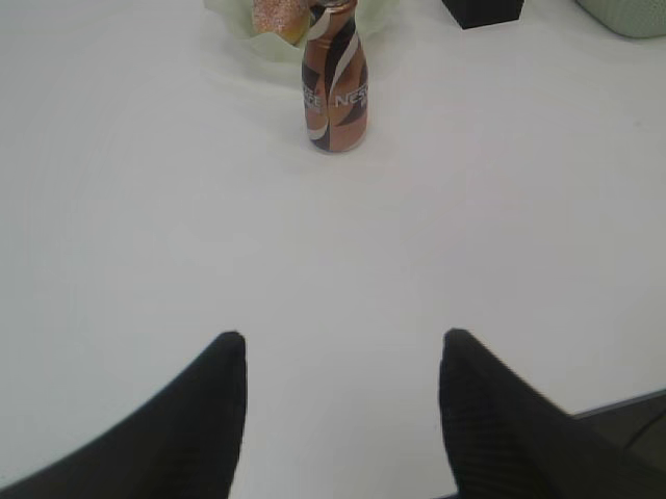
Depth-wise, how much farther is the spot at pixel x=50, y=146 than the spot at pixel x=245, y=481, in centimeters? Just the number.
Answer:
18.4
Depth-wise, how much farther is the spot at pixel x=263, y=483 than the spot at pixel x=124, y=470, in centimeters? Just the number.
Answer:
24.9
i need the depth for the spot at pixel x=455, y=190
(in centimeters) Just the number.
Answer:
45.1
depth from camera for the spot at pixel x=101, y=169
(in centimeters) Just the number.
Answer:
48.0
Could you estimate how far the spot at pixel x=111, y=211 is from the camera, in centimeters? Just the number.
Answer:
45.0
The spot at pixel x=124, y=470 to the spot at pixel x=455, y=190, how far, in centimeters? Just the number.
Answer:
41.2
